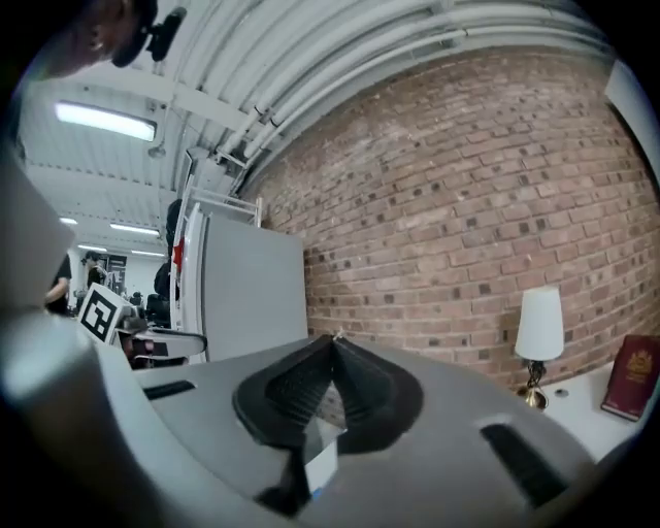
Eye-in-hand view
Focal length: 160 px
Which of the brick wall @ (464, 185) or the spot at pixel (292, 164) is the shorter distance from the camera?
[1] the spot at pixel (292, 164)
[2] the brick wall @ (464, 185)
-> [2] the brick wall @ (464, 185)
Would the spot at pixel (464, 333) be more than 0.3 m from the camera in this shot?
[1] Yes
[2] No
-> [1] Yes
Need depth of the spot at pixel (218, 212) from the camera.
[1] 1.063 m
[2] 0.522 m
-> [1] 1.063 m
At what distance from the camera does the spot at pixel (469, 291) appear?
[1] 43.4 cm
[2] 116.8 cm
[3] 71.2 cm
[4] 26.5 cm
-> [1] 43.4 cm
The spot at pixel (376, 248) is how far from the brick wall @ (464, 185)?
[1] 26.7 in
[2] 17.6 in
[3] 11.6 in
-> [2] 17.6 in
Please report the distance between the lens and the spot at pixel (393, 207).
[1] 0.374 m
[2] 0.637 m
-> [2] 0.637 m
